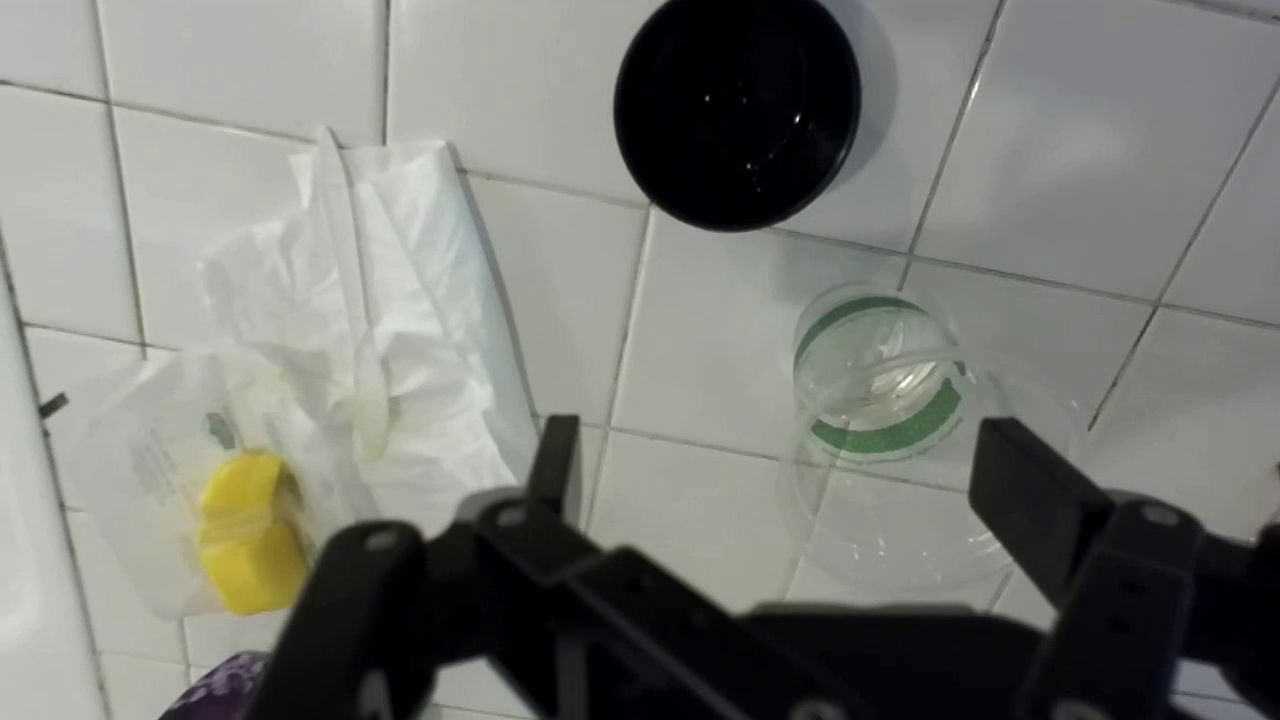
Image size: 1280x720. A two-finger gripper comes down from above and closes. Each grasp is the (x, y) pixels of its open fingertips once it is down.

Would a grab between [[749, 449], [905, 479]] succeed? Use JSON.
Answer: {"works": false, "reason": "misses"}

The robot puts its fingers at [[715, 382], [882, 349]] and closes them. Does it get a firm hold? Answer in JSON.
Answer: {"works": false, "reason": "finger_hits_object"}

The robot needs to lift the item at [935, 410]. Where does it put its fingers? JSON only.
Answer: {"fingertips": [[850, 488], [948, 325]]}

